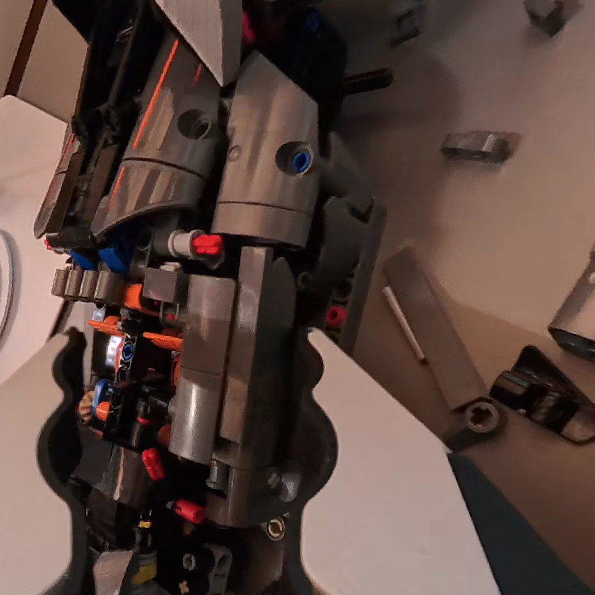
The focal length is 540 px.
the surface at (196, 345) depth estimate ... 13.7 centimeters
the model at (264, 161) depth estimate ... 14.1 centimeters
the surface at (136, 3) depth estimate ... 16.9 centimeters
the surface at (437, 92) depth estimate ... 17.5 centimeters
